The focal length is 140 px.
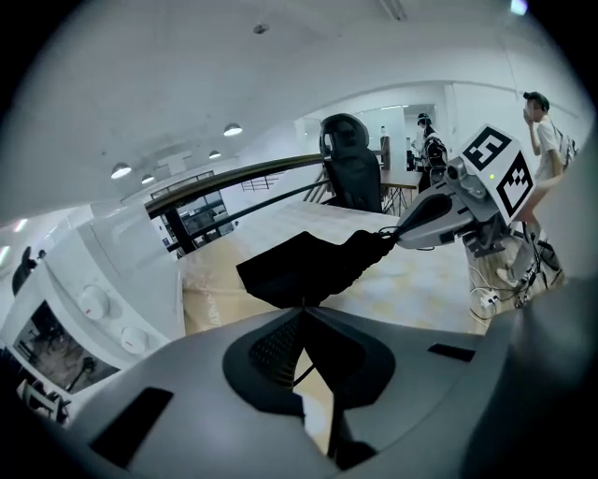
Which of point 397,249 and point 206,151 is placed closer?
point 397,249

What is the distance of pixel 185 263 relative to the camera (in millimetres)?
447

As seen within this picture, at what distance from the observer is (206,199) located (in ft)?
19.499

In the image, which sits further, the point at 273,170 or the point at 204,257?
the point at 273,170

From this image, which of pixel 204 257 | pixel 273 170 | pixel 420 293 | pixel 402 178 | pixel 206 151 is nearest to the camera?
pixel 420 293

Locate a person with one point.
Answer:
(542, 141)

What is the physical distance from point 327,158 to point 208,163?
22.389ft

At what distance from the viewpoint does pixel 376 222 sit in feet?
1.503

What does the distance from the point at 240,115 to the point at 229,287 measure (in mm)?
5380

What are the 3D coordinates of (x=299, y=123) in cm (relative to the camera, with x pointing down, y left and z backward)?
(-322.9, 0.7, -331.1)

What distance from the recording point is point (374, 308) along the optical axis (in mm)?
205

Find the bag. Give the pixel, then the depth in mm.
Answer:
(304, 263), 323 mm

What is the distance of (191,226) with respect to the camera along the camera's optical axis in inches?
217.09

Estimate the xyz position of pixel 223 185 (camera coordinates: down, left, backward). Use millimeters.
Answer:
(-264, 380, -635)

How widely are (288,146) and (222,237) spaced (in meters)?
4.276

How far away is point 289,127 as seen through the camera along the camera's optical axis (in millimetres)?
3378

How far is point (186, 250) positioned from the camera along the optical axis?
1.920 ft

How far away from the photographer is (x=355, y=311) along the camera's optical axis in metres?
0.210

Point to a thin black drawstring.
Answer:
(303, 373)

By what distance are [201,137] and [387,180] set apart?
5.832 metres
